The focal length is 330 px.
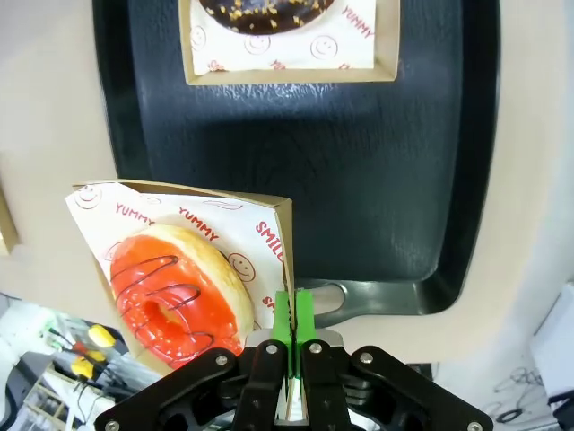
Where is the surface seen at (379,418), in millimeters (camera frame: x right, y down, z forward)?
(29, 64, 91)

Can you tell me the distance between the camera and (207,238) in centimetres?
14.6

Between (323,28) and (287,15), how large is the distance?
0.04 meters

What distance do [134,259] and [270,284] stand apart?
6.6 centimetres

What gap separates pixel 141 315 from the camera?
15.2 cm

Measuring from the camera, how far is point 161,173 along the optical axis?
0.864 ft

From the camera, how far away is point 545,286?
3.949ft

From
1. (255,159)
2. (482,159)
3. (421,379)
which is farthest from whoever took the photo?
(255,159)

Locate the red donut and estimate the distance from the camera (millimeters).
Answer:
(175, 291), 140 millimeters

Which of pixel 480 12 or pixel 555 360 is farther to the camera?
pixel 555 360

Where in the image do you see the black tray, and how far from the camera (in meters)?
(359, 162), 0.232 meters

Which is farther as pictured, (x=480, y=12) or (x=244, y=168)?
(x=244, y=168)

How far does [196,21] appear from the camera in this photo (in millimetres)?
173

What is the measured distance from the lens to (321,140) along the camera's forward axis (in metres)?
0.23

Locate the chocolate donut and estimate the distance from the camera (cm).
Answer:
[270, 13], 15.6 cm

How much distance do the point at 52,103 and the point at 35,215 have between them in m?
0.16

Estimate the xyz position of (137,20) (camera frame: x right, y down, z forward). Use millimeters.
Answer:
(-121, -160, 202)

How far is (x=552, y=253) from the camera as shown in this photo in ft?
3.68

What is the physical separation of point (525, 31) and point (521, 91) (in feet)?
0.15

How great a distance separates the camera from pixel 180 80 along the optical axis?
0.22 metres
